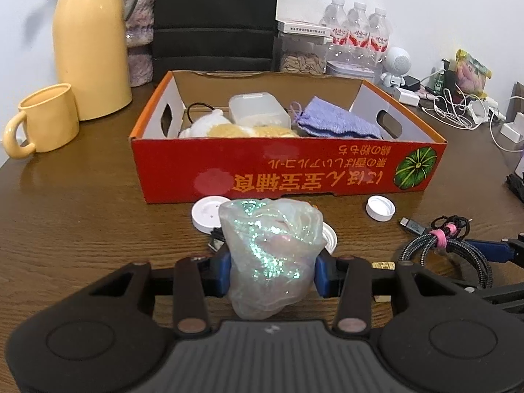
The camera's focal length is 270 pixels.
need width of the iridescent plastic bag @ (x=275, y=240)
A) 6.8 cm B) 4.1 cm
B
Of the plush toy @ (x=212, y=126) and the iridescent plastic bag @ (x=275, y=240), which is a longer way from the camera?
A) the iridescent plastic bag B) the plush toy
B
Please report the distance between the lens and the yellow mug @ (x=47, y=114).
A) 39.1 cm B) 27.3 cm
B
